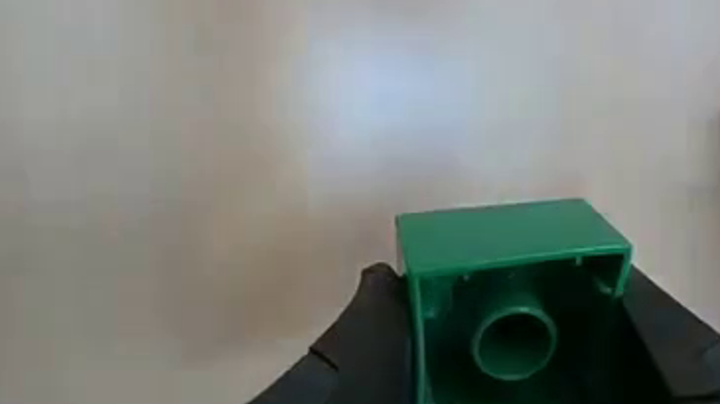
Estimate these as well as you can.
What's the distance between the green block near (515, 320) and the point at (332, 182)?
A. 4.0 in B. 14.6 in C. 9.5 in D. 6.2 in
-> A
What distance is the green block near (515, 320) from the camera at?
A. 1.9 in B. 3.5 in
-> B
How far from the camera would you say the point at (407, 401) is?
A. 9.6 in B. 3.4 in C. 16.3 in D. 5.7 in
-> B
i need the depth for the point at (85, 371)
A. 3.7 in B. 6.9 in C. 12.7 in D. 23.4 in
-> B
